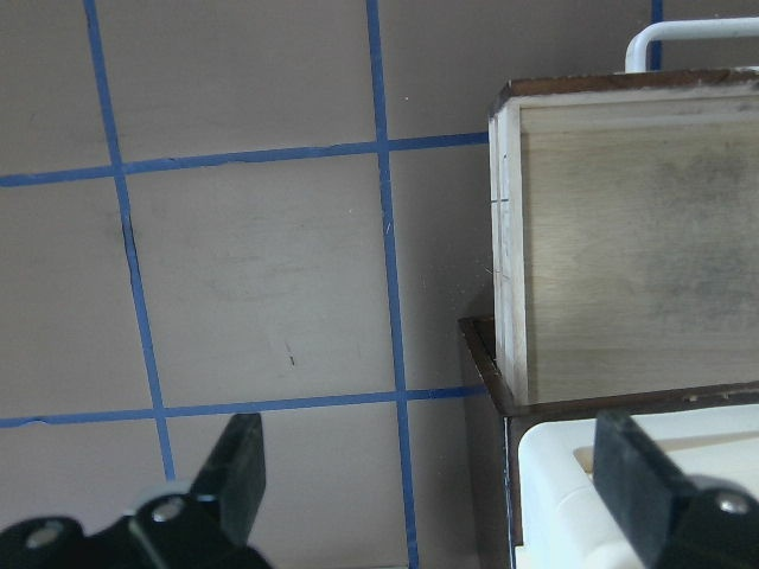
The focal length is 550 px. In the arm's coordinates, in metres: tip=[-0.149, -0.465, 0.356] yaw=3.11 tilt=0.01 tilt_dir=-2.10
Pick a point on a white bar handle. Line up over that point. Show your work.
White bar handle: pixel (724, 29)
Where the gripper would land: (408, 250)
Error right in the image ≈ 0.192 m
Error up in the image ≈ 0.154 m
Image right, in the arm's axes = (cos(yaw), sin(yaw)) = (cos(3.11), sin(3.11)) = (-1.000, 0.032)
Image up, in the arm's axes = (-sin(yaw), cos(yaw)) = (-0.032, -1.000)
Move = error right × image right + error up × image up = 0.192 × (-1.000, 0.032) + 0.154 × (-0.032, -1.000) = (-0.197, -0.148) m
New position = tip + move = (-0.149, -0.465) + (-0.197, -0.148) = (-0.346, -0.613) m
Length of the move = √((-0.197)² + (-0.148)²) = 0.246 m
Already lined up (within 0.02 m)? 0.246 ≥ 0.02, so no
